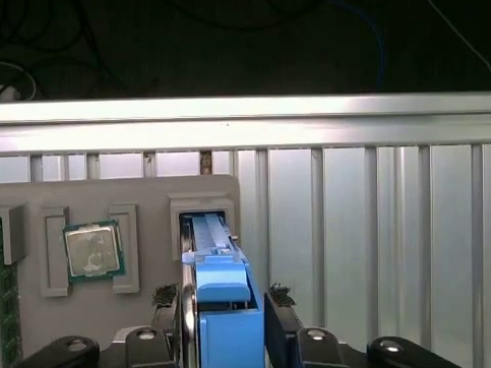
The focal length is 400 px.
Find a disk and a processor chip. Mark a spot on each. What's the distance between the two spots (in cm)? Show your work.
Disk: pixel (224, 311), depth ~ 12.9 cm
Processor chip: pixel (93, 250), depth ~ 26.4 cm
Gap in the image plane ~ 7.8 cm
Depth gap = 26.4 - 12.9 = 13.5 cm
Distance = sqrt(gap in the image plane**2 + depth gap**2) = sqrt(7.8**2 + 13.5**2) = 15.6 cm
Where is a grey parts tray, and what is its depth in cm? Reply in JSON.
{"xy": [145, 200], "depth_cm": 27.7}
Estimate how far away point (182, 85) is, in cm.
111.6
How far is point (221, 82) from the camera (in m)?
1.119
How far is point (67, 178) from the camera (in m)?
0.281
